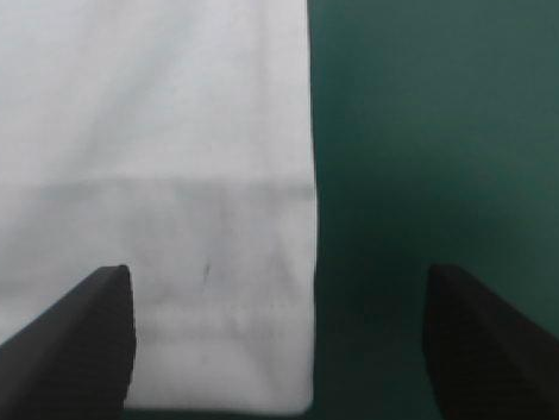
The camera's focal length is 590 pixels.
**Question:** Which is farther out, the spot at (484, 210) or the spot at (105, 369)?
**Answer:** the spot at (484, 210)

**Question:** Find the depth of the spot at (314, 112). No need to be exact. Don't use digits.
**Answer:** thirteen centimetres

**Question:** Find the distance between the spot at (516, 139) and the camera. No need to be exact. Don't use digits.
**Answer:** thirteen centimetres

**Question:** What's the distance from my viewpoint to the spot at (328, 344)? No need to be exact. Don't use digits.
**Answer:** fifteen centimetres

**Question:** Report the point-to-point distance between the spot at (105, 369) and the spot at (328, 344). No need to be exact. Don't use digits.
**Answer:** six centimetres

